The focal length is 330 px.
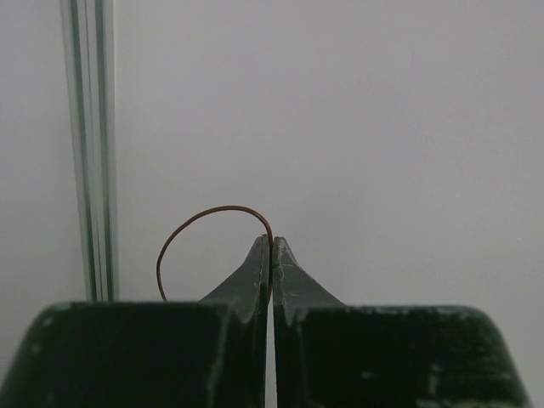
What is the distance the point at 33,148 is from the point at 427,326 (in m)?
0.364

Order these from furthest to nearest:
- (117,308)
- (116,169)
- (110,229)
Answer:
(110,229) → (116,169) → (117,308)

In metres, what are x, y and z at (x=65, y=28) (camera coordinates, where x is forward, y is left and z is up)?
(0.306, 0.195, 0.166)

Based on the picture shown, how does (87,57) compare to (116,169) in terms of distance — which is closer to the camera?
(87,57)

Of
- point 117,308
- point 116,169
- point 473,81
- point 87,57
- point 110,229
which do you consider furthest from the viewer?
point 110,229

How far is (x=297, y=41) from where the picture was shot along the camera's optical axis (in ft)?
0.887

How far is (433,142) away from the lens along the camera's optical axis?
26.4cm

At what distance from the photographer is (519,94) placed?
0.769 feet

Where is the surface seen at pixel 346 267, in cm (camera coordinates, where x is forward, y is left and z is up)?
(33.1, -7.1, -6.0)

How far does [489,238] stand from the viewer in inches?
10.86

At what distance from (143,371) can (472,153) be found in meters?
0.287

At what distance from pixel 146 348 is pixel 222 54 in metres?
0.303

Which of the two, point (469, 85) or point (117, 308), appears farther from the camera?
point (469, 85)

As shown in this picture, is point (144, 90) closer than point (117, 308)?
No

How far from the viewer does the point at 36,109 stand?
0.961 feet

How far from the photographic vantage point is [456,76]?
0.243 metres

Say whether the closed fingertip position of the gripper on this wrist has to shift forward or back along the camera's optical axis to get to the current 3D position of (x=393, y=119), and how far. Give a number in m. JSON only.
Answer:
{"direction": "forward", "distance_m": 0.118}

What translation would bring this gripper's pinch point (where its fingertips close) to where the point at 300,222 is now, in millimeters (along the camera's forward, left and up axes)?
(179, -27, 2)

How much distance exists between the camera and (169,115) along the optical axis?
0.333 metres

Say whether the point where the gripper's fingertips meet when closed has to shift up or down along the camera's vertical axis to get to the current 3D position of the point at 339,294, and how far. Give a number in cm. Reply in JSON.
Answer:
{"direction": "down", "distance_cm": 7.4}

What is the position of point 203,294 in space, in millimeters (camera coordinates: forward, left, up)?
(414, 89, -110)

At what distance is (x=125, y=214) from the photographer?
40.6cm

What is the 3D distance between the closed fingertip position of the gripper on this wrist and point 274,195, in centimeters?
18.0

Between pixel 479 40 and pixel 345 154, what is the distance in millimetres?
124

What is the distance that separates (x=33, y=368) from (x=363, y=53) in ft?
0.916

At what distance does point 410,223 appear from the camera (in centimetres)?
29.4

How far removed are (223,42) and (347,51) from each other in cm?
10.8
